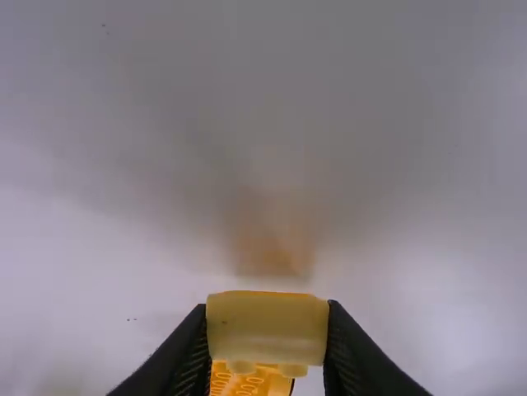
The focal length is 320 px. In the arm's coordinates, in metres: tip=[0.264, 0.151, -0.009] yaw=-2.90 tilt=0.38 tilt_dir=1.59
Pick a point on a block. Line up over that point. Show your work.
Block: pixel (268, 331)
Where the gripper would land: (266, 320)
Offset right in the image ≈ 0.001 m
Offset up in the image ≈ 0.012 m (measured parallel to the ground, though from here the point appears below the landing spot)
Image right, in the arm's axes = (cos(yaw), sin(yaw)) = (cos(-2.90), sin(-2.90)) = (-0.971, -0.239)
Image up, in the arm's axes = (-sin(yaw), cos(yaw)) = (0.239, -0.971)
Move = offset right · image right + offset up · image up = 0.001 · (-0.971, -0.239) + 0.012 · (0.239, -0.971) = (0.002, -0.012) m
Goal = tip + move = (0.264, 0.151) + (0.002, -0.012) = (0.266, 0.139) m
Distance to move = √(0.002² + (-0.012)²) = 0.012 m
Lined up already (within 0.02 m)? 0.012 < 0.02, so yes
